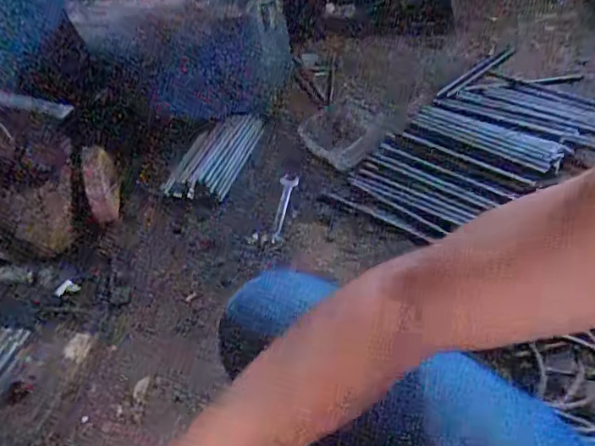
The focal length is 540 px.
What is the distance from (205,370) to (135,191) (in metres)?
0.464

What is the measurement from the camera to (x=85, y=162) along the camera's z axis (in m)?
1.199

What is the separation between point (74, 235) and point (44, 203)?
0.092 meters

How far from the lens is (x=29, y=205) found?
1.174 metres

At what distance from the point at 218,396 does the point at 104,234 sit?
19.15 inches

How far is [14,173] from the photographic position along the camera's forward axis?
3.746ft

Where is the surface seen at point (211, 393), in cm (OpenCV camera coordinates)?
(-15.3, 30.3, 96.3)

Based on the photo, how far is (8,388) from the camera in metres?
0.902

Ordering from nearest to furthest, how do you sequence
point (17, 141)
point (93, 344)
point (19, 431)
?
point (19, 431) → point (93, 344) → point (17, 141)

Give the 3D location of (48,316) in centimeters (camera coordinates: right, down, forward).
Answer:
(-51.4, 19.4, 113.4)

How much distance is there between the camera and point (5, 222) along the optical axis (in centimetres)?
117.4

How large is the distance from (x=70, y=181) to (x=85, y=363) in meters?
0.408

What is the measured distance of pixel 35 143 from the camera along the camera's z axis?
3.642 ft

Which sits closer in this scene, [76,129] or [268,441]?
[268,441]

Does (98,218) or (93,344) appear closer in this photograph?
(93,344)

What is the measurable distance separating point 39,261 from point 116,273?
0.194m

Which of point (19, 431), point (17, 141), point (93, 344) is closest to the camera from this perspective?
point (19, 431)

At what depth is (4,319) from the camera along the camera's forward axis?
42.72 inches

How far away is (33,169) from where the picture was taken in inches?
44.98

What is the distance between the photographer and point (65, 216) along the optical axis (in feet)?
3.933

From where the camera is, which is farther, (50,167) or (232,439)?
(50,167)

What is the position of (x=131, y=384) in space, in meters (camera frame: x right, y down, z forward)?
(-0.290, 0.283, 0.953)

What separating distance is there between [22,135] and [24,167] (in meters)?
0.074
